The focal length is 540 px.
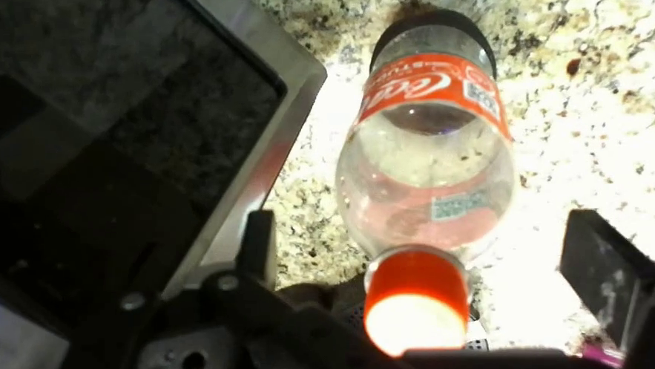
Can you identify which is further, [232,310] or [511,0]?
[511,0]

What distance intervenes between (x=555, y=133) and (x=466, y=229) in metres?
0.172

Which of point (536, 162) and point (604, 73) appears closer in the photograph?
point (604, 73)

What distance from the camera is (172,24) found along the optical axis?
354 mm

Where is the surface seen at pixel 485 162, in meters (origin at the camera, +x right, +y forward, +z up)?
(0.059, 0.204, 0.008)

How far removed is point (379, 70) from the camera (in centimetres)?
25.7

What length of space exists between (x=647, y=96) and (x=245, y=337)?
316mm

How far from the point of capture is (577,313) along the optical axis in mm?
422

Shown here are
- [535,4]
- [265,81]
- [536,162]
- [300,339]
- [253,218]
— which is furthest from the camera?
[536,162]

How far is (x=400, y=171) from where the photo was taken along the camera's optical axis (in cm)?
21.1

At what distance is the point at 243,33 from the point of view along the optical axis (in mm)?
273

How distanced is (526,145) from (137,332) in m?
0.309

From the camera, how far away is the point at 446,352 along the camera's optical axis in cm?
9.8

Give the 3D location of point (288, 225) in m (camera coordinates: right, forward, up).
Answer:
(-0.031, 0.427, -0.032)

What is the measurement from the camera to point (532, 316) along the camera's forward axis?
1.421 feet

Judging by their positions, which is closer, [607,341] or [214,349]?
[214,349]

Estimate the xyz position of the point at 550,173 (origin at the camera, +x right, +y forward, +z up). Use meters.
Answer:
(0.148, 0.363, 0.007)

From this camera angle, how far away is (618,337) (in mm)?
134

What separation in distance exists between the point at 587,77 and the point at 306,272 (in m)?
0.253

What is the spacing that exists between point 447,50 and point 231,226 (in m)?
0.129

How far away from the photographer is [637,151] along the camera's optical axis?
34.4 cm

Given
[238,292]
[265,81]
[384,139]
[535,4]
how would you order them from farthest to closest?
1. [535,4]
2. [265,81]
3. [384,139]
4. [238,292]

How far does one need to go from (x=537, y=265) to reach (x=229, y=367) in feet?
1.111
